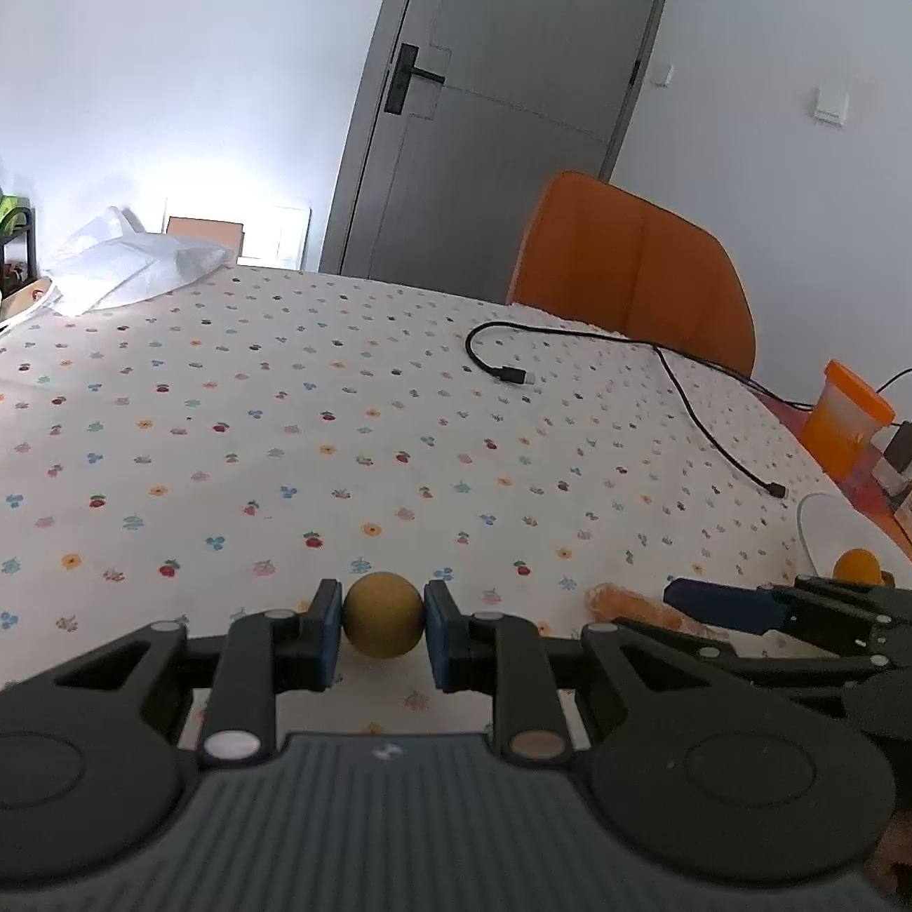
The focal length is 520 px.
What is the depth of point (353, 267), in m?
1.590
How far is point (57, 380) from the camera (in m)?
0.235
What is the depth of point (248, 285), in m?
0.381
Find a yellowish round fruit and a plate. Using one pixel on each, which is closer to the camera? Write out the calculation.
Yellowish round fruit: pixel (382, 615), depth ≈ 13.1 cm
Plate: pixel (830, 527), depth ≈ 26.4 cm
Comparison: 13.1 < 26.4
Closer: yellowish round fruit
